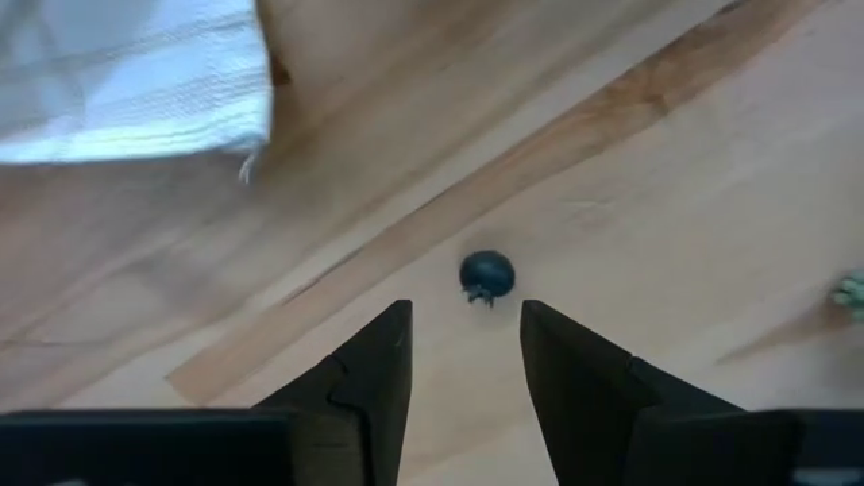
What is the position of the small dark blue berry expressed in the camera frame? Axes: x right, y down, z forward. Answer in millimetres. (15, 8, 120)
